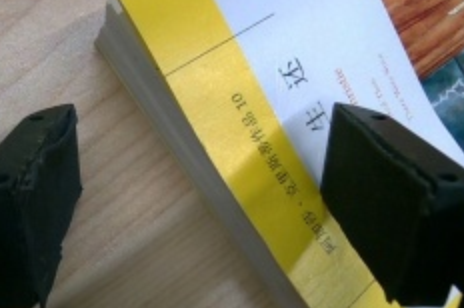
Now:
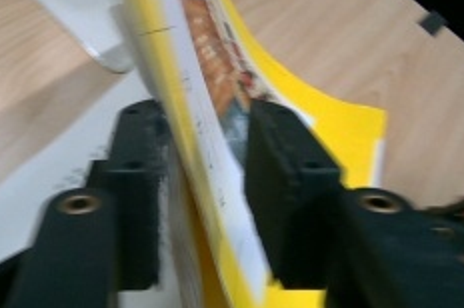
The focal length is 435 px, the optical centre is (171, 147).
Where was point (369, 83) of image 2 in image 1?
out of view
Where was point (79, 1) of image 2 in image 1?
out of view
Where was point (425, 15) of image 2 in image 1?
out of view
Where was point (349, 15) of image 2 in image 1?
out of view
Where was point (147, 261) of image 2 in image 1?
on the gripper
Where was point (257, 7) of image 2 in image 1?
out of view
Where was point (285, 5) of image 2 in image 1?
out of view
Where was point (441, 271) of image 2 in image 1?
on the gripper
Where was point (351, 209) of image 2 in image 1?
on the gripper
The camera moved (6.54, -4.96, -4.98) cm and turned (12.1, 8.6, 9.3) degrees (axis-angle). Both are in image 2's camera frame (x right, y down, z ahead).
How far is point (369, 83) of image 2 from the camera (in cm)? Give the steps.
Match in image 1: out of view, so can't triangulate
Depth by eye ~ 35.0 cm
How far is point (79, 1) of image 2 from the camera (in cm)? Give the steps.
Match in image 1: out of view, so can't triangulate
Depth by eye ~ 27.7 cm
